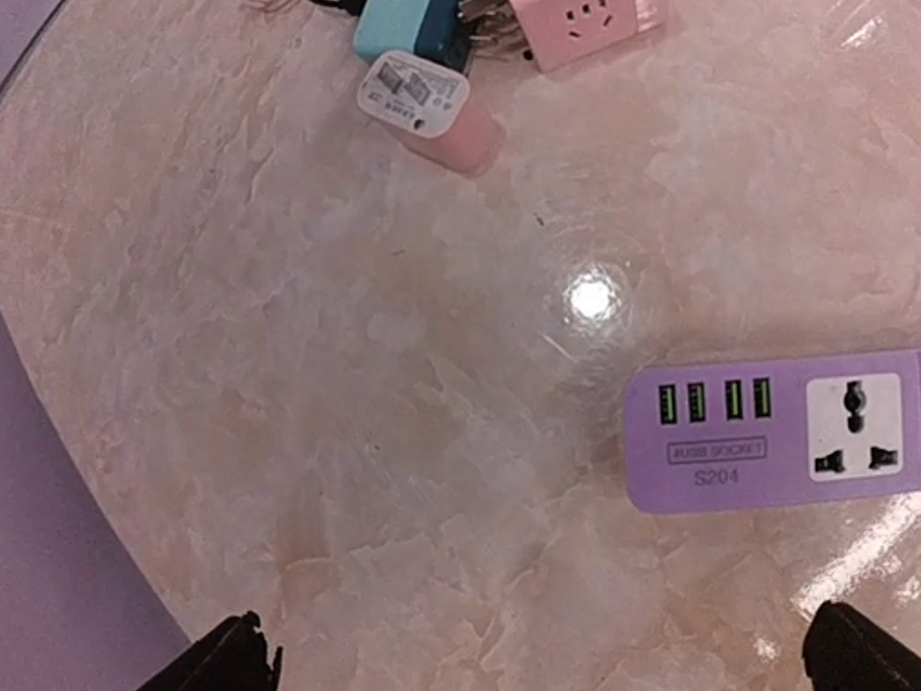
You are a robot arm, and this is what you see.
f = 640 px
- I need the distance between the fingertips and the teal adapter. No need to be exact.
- It's 23 cm.
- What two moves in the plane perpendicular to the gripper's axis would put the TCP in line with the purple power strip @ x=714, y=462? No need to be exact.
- Move 6 cm right and 4 cm down.
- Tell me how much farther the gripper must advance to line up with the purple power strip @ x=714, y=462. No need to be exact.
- 10 cm from the fingertips.
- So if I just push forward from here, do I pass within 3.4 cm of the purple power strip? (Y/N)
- N
